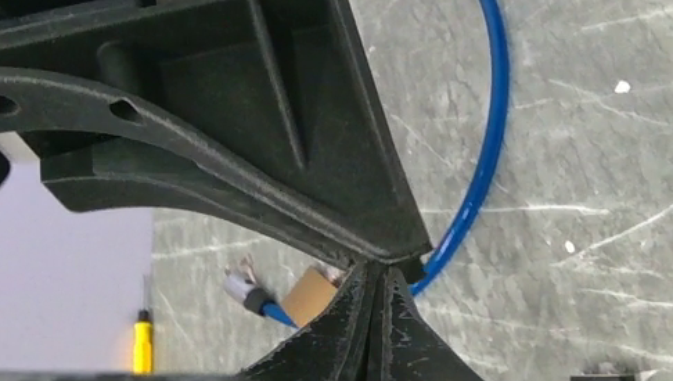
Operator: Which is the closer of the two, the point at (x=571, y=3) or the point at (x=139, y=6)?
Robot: the point at (x=139, y=6)
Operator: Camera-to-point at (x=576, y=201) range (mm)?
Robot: 367mm
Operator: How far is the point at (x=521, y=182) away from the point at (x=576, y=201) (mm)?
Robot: 46mm
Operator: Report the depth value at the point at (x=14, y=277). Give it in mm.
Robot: 701mm
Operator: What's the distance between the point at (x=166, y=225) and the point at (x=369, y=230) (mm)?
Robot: 699mm
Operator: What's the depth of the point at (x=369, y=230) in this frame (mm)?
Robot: 147mm
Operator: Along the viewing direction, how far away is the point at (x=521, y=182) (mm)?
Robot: 403mm
